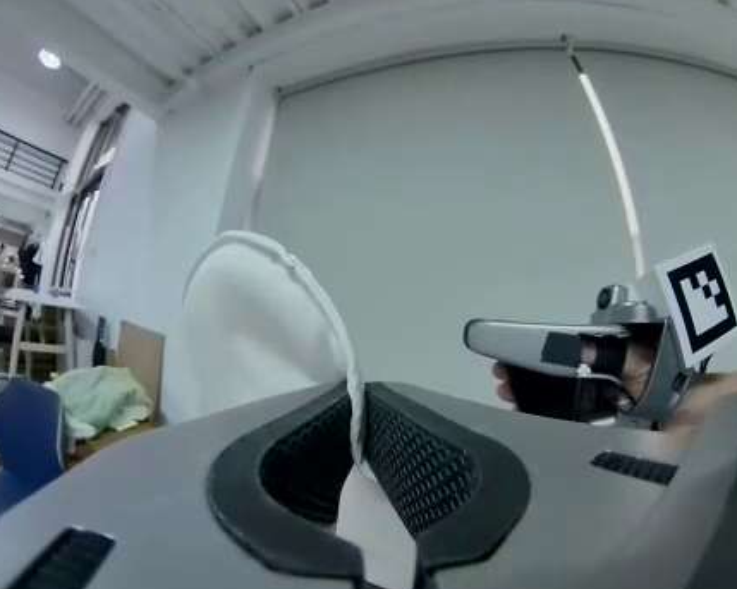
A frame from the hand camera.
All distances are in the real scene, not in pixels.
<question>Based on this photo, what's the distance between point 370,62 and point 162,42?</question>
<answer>I'd say 151.1cm.</answer>
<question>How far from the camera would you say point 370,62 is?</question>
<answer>Somewhere near 110.5cm.</answer>
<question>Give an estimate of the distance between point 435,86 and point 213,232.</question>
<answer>Just about 129.5cm.</answer>
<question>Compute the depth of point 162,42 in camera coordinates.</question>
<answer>Somewhere near 94.2cm.</answer>
